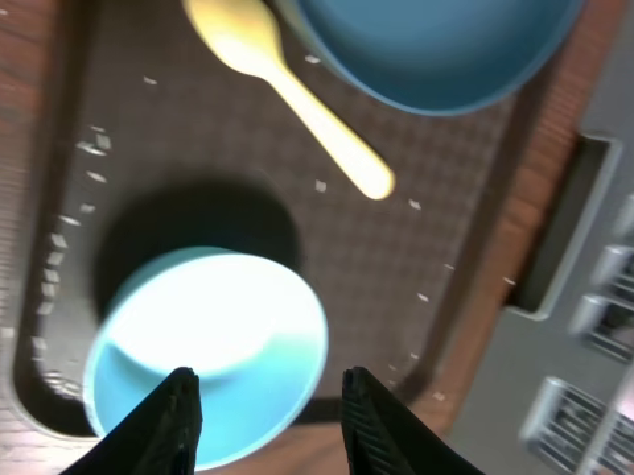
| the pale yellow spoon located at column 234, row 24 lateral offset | 0.6 inches left |
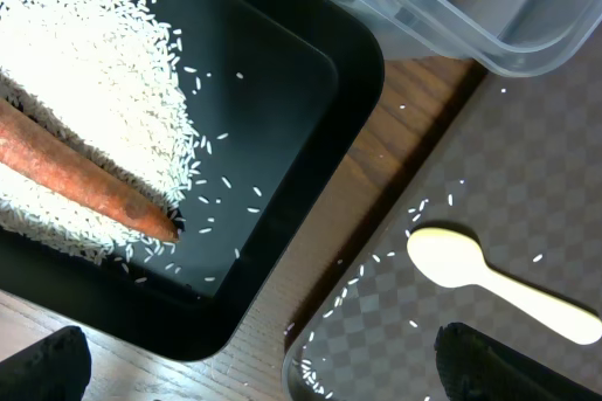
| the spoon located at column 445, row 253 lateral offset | 4.6 inches right |
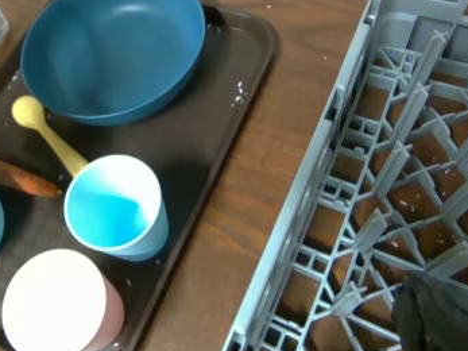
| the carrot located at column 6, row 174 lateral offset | 6.8 inches left |
